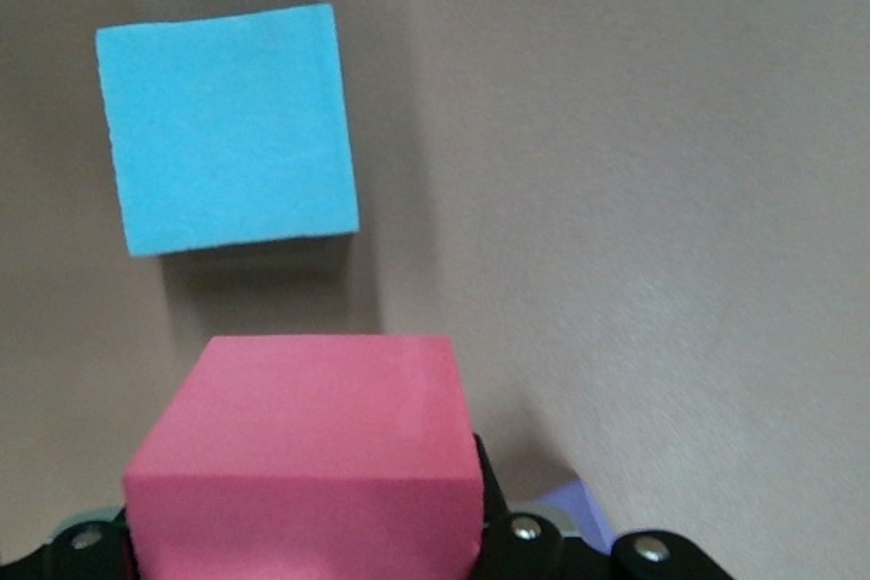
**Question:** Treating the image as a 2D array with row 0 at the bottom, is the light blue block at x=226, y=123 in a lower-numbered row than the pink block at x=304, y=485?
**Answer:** no

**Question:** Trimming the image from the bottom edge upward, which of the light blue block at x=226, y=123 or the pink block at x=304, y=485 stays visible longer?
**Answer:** the light blue block

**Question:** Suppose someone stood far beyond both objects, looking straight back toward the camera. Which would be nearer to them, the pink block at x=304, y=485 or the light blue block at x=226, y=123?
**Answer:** the light blue block

